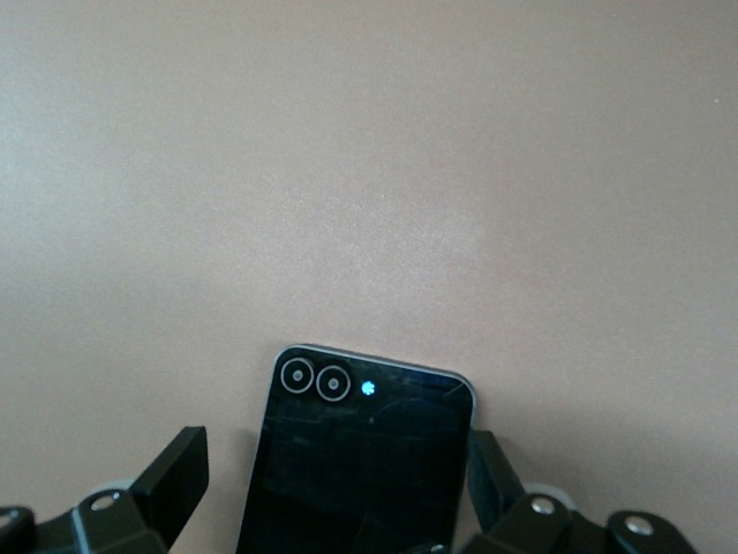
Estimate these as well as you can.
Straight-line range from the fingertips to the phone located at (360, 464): 1.0 cm.
